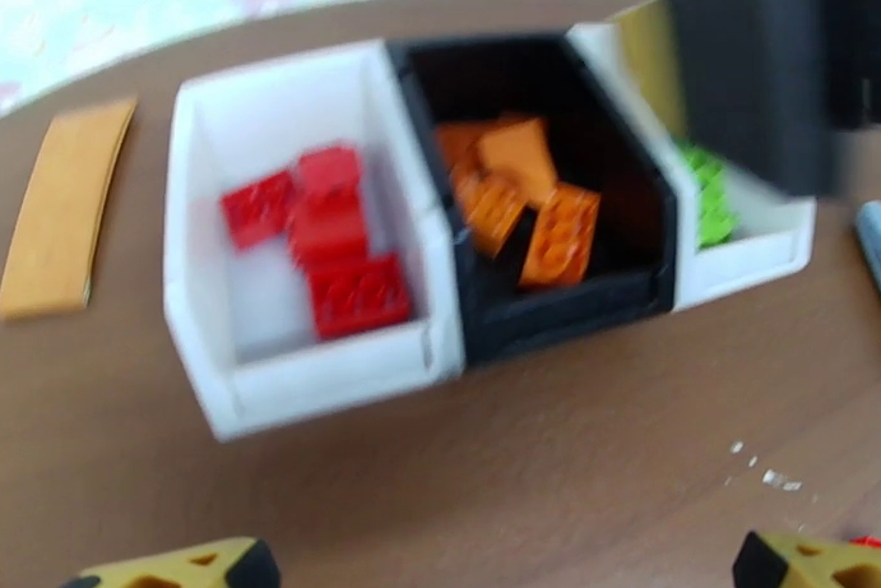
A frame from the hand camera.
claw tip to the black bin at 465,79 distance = 28.9cm
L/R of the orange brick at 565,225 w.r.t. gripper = right
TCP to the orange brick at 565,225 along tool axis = 22.8cm
